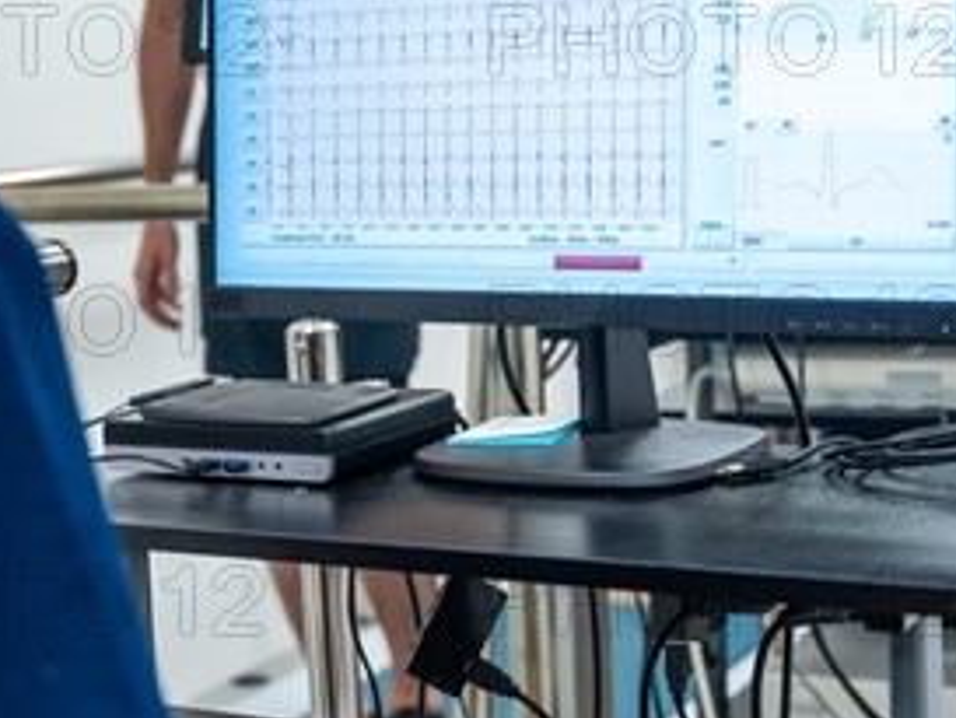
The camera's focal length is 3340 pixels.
**Question:** How far away does the monitor stand near (x=607, y=436) sit from the point where this was shot?
(A) 2.36 metres
(B) 5.06 metres
(C) 1.10 metres
(D) 10.85 metres
**Answer:** (A)

**Question:** Please tell me the depth of the computer monitor near (x=621, y=82) as seen from the camera.
(A) 1.06 metres
(B) 3.30 metres
(C) 2.26 metres
(D) 1.55 metres
**Answer:** (C)

**Question:** Checking: how far is the monitor stand near (x=607, y=436) from the computer monitor near (x=621, y=82)?
(A) 1.76 metres
(B) 0.93 metres
(C) 0.26 metres
(D) 0.49 metres
**Answer:** (C)

**Question:** Tell me the distance from the viewpoint to the point at (x=288, y=225).
(A) 1.14 metres
(B) 0.26 metres
(C) 0.54 metres
(D) 2.42 metres
**Answer:** (D)

**Question:** I want to know how far the point at (x=926, y=306) is from the camera.
(A) 4.00 metres
(B) 2.17 metres
**Answer:** (B)

